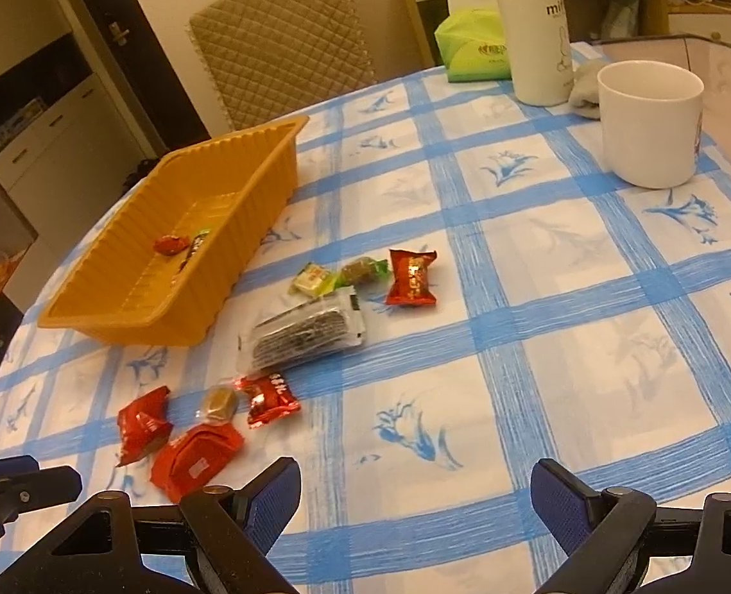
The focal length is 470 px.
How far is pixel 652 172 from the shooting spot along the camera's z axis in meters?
0.31

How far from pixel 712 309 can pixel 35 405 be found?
606 millimetres

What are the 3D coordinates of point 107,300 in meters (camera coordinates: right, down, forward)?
(-0.273, -0.003, 0.455)

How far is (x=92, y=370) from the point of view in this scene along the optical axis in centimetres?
41.3

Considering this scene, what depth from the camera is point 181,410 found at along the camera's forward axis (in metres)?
0.33

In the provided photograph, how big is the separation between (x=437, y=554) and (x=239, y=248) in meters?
0.29

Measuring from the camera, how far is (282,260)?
0.41 metres

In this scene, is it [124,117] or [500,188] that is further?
[124,117]

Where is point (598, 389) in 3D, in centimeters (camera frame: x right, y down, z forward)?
(12.3, 4.7, 23.0)

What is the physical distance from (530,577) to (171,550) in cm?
16.7

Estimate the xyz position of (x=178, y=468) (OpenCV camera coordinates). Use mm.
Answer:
(-116, 100, 263)

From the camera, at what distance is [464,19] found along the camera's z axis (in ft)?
1.69

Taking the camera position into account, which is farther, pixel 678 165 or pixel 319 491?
pixel 678 165

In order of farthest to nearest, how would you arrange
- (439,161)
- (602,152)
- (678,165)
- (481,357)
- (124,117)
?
(124,117)
(439,161)
(602,152)
(678,165)
(481,357)

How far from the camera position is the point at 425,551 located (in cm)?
20.5

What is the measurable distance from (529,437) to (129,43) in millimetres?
3440

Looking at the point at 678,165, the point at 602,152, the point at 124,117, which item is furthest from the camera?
the point at 124,117

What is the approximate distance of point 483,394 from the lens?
0.25 metres

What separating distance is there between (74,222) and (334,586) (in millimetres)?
2712

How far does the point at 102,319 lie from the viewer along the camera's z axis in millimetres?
335

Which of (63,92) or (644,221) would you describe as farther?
(63,92)

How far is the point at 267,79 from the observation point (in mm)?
1177

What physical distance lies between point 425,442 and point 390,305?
109 mm
